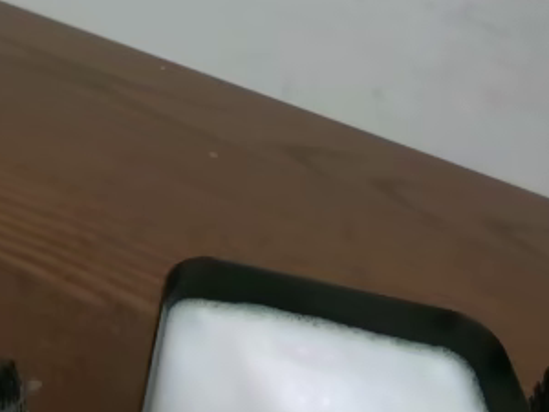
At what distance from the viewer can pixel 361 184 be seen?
20.11 inches

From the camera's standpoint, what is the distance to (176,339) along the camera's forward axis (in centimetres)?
29.0

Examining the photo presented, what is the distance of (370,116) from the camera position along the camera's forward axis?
0.598m

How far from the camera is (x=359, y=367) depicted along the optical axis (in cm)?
31.0

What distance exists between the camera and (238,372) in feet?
0.939

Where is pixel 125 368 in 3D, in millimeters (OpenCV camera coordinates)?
(-72, 78, 290)

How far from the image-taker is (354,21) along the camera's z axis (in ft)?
1.810

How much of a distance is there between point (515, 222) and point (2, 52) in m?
0.479

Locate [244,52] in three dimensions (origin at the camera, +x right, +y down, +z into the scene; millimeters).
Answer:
(-30, -152, 583)

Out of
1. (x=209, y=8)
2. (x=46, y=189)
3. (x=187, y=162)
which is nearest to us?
(x=46, y=189)

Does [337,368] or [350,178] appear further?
[350,178]

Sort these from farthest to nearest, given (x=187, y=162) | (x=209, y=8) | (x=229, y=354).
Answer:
(x=209, y=8), (x=187, y=162), (x=229, y=354)

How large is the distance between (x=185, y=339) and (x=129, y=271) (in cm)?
7.1

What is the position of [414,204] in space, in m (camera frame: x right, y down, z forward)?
(0.121, -0.002, 0.512)

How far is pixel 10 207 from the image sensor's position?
35.5cm

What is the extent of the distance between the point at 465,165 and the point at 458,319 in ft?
1.041

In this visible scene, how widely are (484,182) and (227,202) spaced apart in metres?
0.294

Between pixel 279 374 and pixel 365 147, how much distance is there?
32.3cm

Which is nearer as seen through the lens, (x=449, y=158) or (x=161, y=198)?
(x=161, y=198)

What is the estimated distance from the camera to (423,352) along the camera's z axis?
32.8cm

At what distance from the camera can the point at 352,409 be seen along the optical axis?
291 millimetres

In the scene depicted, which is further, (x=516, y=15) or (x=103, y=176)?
(x=516, y=15)

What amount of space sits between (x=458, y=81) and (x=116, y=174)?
0.339 meters
